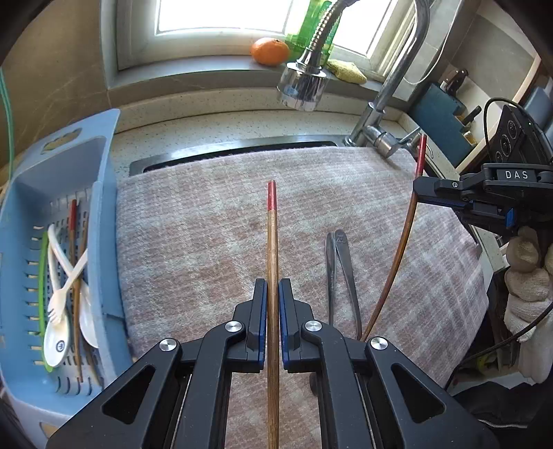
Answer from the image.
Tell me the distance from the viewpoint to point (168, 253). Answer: 17.3 cm.
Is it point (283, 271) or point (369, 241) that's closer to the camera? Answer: Point (283, 271).
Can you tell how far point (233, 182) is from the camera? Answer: 22.9 cm.
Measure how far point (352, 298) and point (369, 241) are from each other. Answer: 7.6 cm.
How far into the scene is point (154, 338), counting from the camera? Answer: 13.4 cm.
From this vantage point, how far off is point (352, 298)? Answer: 18.9 cm.
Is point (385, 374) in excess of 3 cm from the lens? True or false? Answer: True.
